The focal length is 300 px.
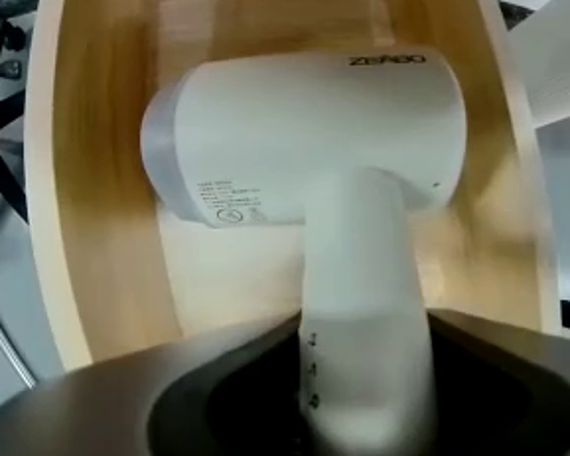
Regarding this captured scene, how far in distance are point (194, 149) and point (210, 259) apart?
0.367 feet

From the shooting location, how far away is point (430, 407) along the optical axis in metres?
0.068

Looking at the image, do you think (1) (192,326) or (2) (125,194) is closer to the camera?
(2) (125,194)

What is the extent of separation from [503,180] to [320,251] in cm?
10.5

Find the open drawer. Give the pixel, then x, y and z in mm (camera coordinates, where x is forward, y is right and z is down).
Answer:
(89,176), at (129, -90, -20)

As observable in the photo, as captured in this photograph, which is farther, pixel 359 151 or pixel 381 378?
pixel 359 151

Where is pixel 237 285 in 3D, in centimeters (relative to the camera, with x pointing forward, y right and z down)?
(20.5, -3.2, 3.8)

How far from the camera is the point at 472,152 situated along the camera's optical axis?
13.7cm

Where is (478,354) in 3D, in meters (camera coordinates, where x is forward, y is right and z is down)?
(0.060, 0.044, 0.032)

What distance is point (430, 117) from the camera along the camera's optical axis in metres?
0.087

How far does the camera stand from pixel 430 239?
0.193 metres

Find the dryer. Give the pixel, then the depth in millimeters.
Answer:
(312, 139), 96 millimeters

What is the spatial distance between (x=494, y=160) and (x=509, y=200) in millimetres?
22

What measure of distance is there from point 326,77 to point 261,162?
0.123ft

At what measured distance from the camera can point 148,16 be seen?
183mm

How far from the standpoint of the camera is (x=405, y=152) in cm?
9.2

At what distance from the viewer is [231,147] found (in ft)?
0.336

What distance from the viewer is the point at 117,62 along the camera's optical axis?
0.501 feet

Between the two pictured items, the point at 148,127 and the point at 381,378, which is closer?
the point at 381,378
